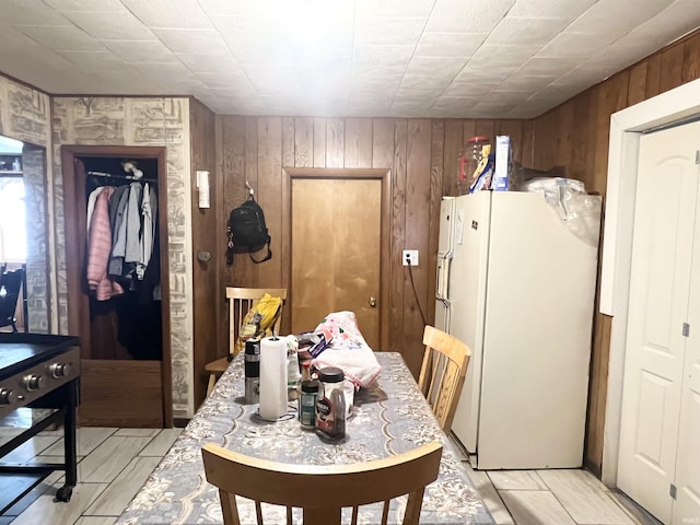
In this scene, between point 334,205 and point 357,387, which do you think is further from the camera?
point 334,205

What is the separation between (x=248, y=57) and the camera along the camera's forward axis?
2199mm

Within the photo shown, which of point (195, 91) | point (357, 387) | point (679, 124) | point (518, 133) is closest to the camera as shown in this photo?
point (357, 387)

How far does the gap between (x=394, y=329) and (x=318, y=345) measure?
1.82 m

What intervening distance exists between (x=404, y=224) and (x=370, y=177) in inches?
18.4

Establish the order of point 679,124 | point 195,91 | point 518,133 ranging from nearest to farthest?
point 679,124 → point 195,91 → point 518,133

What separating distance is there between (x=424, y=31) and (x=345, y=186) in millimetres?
1672

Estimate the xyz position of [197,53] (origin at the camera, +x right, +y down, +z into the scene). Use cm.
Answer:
(-77, -106, 216)

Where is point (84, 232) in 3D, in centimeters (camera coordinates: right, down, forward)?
(-188, -21, 304)

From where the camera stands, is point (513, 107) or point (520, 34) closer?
point (520, 34)

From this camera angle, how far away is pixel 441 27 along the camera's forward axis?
73.2 inches

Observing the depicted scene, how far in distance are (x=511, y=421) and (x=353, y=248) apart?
1701mm

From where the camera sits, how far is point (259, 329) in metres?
2.92

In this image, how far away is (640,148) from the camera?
2.29m

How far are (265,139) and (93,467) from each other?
8.24ft

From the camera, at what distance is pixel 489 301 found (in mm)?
2529

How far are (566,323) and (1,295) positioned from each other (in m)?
5.14

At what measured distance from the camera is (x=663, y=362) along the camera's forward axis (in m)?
2.15

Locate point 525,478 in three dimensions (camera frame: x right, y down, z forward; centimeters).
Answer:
(105, 129, 255)

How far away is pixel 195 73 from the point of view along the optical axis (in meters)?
2.47

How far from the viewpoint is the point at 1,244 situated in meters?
5.41

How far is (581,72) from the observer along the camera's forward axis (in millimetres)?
2387

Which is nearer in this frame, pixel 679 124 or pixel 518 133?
pixel 679 124
